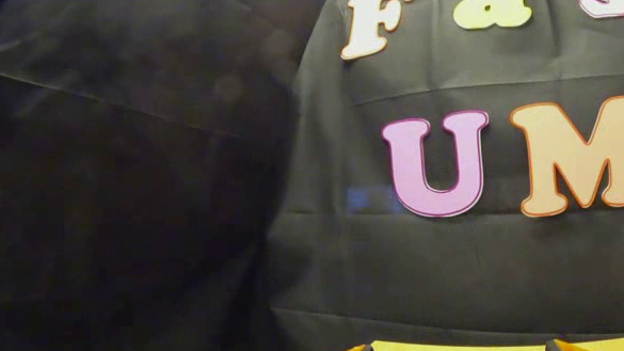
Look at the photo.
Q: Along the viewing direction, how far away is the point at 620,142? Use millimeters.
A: 504 mm
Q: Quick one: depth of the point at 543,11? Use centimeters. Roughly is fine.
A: 64 cm
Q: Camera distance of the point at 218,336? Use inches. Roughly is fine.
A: 32 in
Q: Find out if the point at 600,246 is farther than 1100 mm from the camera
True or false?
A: false
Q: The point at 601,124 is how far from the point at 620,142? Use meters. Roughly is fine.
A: 0.07 m
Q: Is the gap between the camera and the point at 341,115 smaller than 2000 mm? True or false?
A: true
